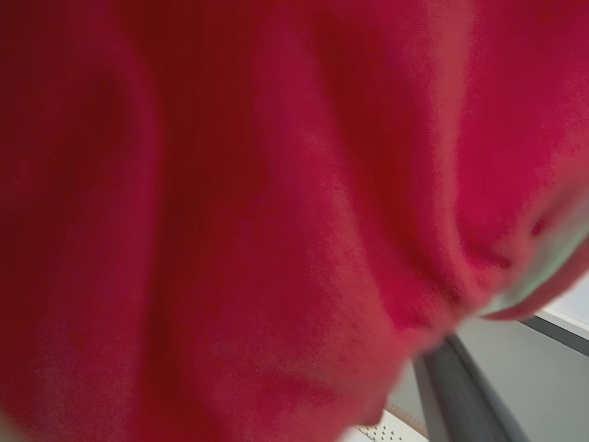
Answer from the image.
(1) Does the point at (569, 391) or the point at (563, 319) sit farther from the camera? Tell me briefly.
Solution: The point at (563, 319), by depth.
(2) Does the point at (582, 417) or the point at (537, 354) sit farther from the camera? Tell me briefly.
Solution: The point at (537, 354), by depth.
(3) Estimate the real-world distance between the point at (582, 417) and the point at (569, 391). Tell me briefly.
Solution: Approximately 4.6cm.
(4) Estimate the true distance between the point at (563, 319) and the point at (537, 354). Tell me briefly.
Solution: ~11.2cm
